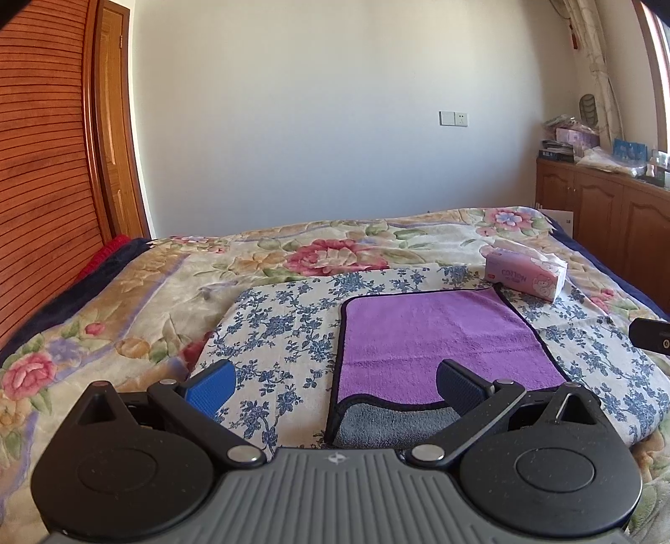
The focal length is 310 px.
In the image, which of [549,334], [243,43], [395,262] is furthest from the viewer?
[243,43]

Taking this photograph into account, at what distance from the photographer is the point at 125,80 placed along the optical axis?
128.0 centimetres

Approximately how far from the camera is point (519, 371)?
33.5 centimetres

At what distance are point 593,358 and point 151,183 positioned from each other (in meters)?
2.242

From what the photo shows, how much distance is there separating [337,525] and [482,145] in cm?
201.3

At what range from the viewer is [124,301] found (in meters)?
0.595

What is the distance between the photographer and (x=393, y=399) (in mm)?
328

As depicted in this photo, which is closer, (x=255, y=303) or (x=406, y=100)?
(x=255, y=303)

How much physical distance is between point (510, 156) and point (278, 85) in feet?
4.823

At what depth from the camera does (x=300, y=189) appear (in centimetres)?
175.0

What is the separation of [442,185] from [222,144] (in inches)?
52.55

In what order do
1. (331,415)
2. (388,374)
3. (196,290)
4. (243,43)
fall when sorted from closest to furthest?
(331,415) < (388,374) < (196,290) < (243,43)

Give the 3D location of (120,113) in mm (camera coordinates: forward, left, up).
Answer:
(1341, 1345, 1088)

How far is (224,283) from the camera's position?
729 millimetres

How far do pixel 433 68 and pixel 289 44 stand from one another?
840mm

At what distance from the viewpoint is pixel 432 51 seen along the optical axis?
53.68 inches

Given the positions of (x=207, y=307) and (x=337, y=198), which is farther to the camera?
(x=337, y=198)

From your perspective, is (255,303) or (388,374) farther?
(255,303)

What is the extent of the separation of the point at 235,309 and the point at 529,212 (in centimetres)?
106.4

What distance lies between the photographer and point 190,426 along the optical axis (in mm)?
68

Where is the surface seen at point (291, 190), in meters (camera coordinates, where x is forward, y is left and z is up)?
(1.751, 0.276, 0.582)

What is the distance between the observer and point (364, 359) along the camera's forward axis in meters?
0.399

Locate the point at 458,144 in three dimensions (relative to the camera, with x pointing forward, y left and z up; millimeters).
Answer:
(1613, -713, 864)
